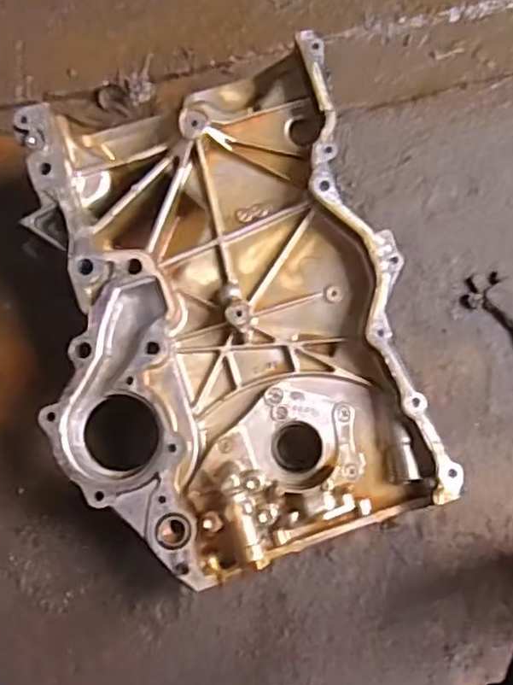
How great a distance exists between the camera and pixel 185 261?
21.61 inches

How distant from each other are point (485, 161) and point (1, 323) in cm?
46.6

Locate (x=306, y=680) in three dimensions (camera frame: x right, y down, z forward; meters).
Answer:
(0.040, 0.271, 0.518)

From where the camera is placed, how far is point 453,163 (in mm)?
606

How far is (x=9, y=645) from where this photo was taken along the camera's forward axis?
54.3 centimetres

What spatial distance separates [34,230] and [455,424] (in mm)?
377

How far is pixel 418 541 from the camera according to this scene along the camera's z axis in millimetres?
531

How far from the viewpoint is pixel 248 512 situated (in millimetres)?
494

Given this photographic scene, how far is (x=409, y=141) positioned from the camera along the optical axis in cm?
61.2

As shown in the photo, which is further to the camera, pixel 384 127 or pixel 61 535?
pixel 384 127

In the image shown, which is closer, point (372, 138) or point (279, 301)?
point (279, 301)

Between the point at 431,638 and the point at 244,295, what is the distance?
1.042 feet

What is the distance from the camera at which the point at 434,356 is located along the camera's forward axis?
569 millimetres

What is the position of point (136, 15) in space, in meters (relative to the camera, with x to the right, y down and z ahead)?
(-0.115, -0.318, 0.655)

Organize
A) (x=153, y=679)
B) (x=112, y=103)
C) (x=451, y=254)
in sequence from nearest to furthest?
(x=153, y=679)
(x=451, y=254)
(x=112, y=103)

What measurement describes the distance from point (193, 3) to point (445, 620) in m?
0.61

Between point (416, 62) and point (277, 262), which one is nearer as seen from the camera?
point (277, 262)

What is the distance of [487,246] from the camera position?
0.59 meters

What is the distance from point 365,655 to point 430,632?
0.06m

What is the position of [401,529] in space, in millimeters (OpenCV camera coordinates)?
(121, 155, 533)

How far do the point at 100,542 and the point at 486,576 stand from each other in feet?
1.05

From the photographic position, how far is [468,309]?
57.6cm

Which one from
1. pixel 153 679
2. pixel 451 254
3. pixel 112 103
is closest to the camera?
pixel 153 679
